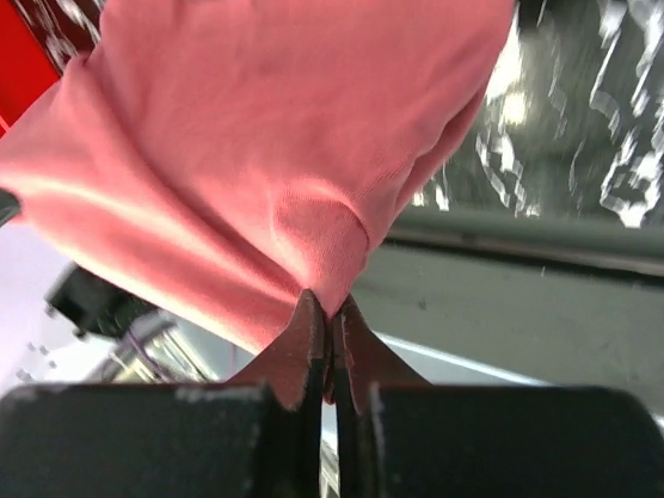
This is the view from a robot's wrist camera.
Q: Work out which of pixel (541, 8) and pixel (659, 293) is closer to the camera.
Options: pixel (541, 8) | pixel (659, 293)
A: pixel (541, 8)
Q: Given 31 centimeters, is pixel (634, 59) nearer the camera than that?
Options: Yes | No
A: Yes
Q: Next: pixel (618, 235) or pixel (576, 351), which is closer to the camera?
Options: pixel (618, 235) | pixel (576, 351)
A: pixel (618, 235)
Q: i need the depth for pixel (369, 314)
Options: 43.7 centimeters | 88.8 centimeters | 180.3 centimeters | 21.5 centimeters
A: 43.7 centimeters
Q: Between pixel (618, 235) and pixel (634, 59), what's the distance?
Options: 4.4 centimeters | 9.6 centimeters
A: 9.6 centimeters
